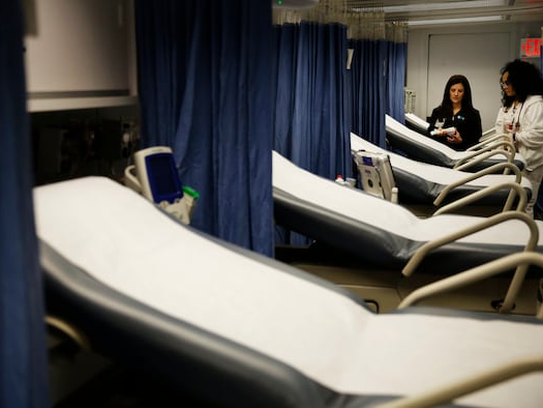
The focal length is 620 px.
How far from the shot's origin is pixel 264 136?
8.47 ft

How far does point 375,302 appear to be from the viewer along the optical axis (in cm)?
290

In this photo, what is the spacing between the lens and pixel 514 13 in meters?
7.38

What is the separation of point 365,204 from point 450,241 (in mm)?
853

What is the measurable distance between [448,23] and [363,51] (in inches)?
120

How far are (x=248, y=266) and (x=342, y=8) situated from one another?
247 cm

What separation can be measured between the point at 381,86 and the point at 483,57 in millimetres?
3400

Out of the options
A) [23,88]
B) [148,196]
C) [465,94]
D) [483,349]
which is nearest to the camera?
[23,88]

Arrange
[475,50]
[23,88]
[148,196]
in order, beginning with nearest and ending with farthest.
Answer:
1. [23,88]
2. [148,196]
3. [475,50]

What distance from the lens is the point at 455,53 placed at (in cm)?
889

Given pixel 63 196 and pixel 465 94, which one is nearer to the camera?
pixel 63 196

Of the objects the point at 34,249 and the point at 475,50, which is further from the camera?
the point at 475,50

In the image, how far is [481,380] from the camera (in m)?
1.31

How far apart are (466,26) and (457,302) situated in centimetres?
691

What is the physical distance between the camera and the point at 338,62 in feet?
13.6

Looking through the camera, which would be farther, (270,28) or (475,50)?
(475,50)

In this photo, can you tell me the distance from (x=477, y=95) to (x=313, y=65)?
562cm

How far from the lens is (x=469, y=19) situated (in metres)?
7.94

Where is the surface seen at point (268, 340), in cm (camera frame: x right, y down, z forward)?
(-1, 40, 184)

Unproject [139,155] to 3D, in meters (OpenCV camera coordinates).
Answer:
(-0.50, -0.18, 2.36)

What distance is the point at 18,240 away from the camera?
1.01 metres

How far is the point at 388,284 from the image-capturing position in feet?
9.46

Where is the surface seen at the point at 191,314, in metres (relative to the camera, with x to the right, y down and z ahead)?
(-0.24, 0.33, 1.88)
